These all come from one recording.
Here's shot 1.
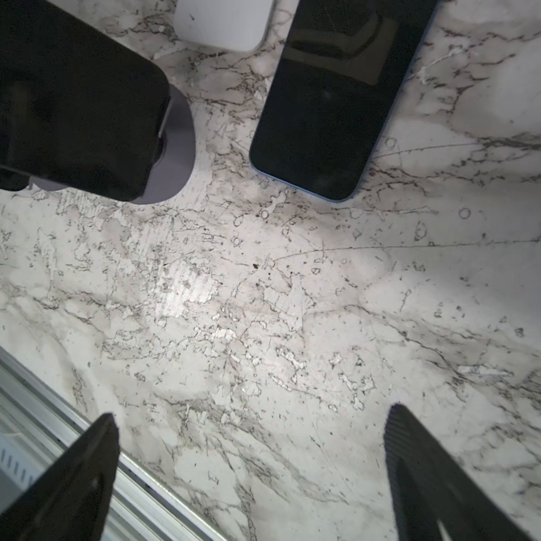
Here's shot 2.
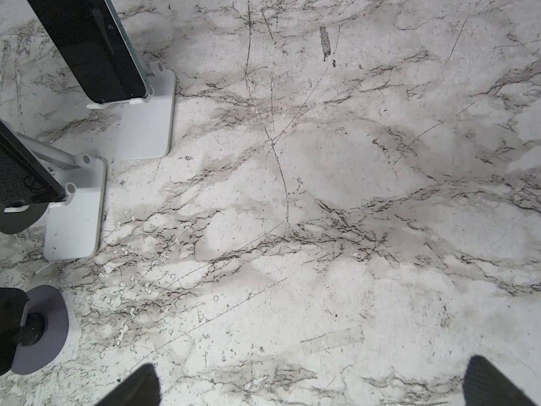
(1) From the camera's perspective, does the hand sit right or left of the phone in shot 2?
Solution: right
